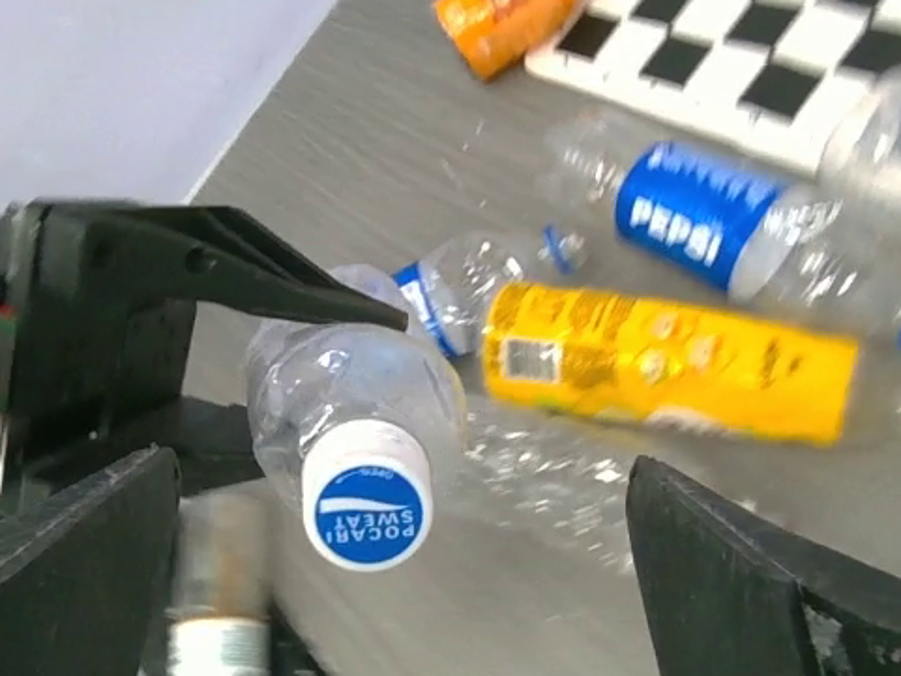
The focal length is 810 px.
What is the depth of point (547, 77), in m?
0.555
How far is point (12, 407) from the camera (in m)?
0.218
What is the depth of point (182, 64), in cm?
74.0
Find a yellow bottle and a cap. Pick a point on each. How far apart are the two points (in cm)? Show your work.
Yellow bottle: pixel (592, 352), depth ≈ 38.5 cm
Cap: pixel (366, 465), depth ≈ 17.6 cm
Difference in the image plane ≈ 10.1 cm
Depth difference = 38.5 − 17.6 = 20.9 cm
Straight-line distance = √(difference in the image plane² + depth difference²) = √(10.1² + 20.9²) = 23.2 cm
